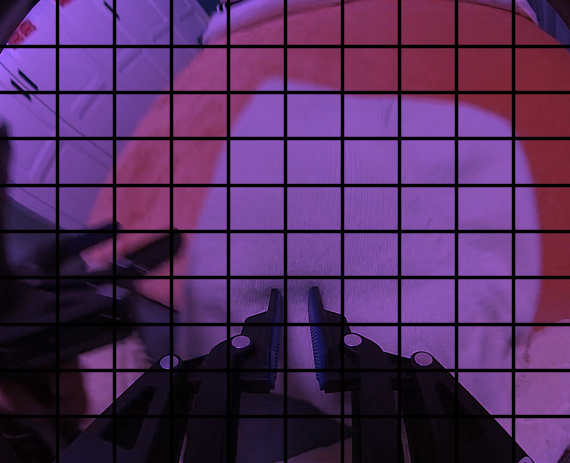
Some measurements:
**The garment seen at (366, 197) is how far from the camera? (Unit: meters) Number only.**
0.133

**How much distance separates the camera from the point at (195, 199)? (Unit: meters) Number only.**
0.252

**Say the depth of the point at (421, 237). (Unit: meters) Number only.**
0.116

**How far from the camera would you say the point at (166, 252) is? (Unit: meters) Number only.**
0.132

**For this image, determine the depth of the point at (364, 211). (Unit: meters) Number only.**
0.130

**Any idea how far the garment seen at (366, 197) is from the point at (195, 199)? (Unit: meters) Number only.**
0.193

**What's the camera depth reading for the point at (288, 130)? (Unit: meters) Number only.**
0.171

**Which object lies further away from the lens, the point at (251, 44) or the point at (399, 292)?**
point at (251, 44)

